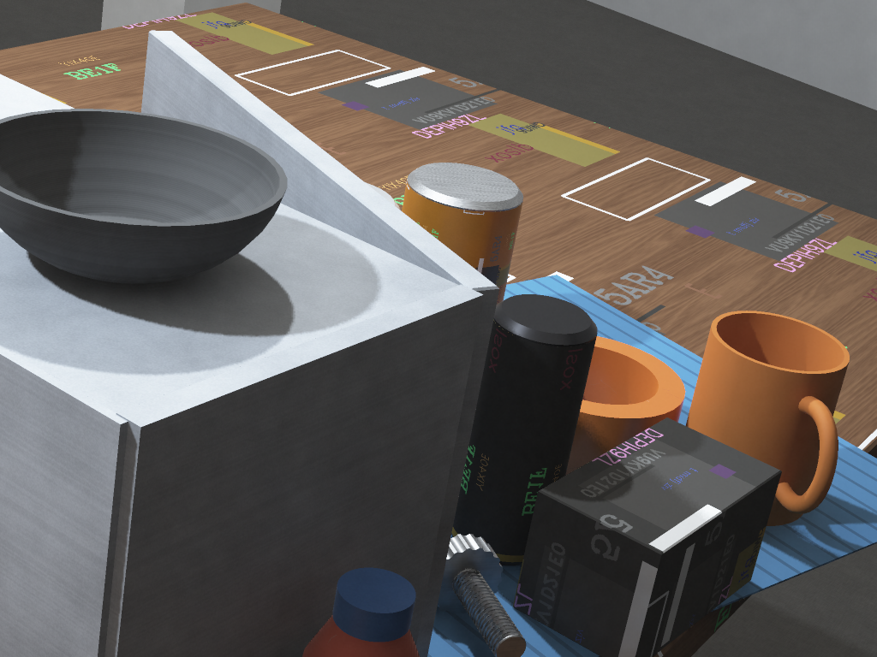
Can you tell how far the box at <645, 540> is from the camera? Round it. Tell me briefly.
80 centimetres from the camera.
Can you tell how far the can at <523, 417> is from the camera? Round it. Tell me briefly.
84 centimetres from the camera.
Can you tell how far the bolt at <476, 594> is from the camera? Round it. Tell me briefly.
81 centimetres from the camera.
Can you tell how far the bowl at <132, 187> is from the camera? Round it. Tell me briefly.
71 centimetres from the camera.
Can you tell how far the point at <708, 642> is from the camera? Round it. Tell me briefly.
202 centimetres from the camera.
